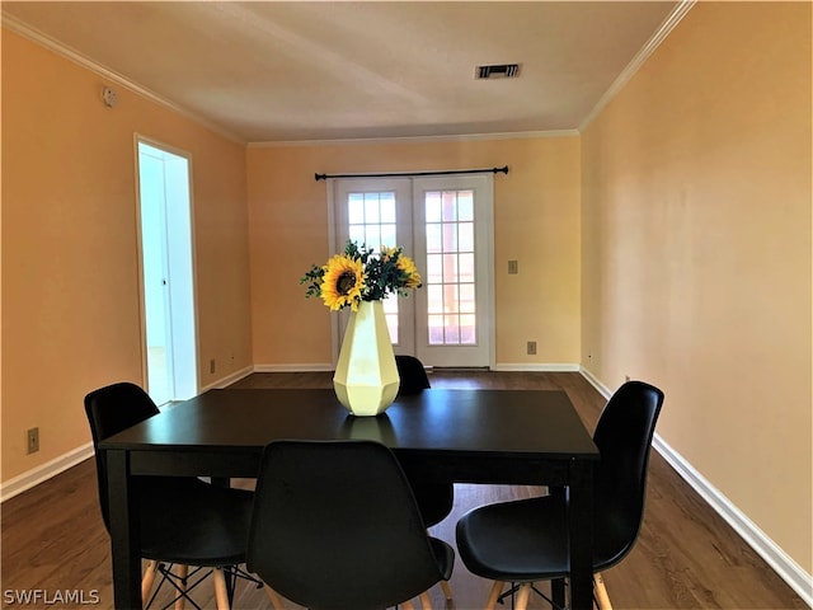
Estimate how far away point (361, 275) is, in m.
1.47
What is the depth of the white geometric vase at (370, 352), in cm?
147.3
